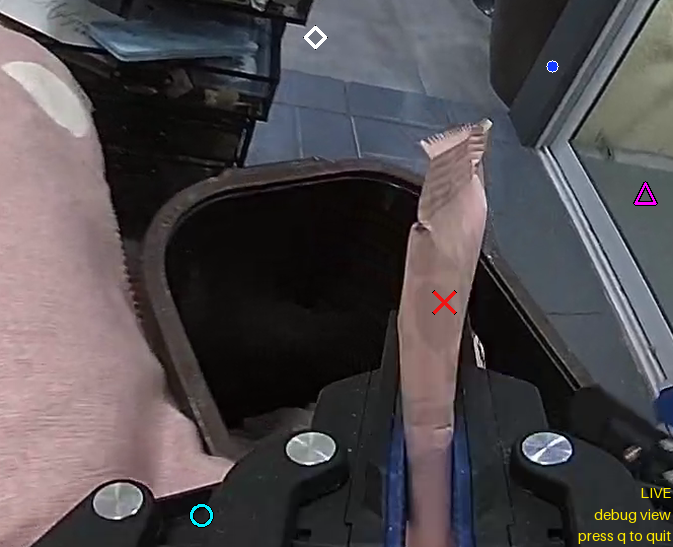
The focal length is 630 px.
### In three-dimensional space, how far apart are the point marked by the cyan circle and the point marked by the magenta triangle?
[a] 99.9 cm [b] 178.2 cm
[b]

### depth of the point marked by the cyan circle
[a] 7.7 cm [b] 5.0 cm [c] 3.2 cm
[a]

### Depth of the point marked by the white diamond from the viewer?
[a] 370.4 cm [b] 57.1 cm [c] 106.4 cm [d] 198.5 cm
[d]

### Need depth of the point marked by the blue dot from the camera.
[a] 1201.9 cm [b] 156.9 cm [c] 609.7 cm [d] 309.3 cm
[b]

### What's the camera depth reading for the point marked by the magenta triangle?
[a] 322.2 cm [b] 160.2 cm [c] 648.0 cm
[b]

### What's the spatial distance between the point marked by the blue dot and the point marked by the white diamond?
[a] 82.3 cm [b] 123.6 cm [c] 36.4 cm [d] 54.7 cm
[a]

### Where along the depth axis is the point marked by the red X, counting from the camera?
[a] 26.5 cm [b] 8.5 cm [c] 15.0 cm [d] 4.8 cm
[b]

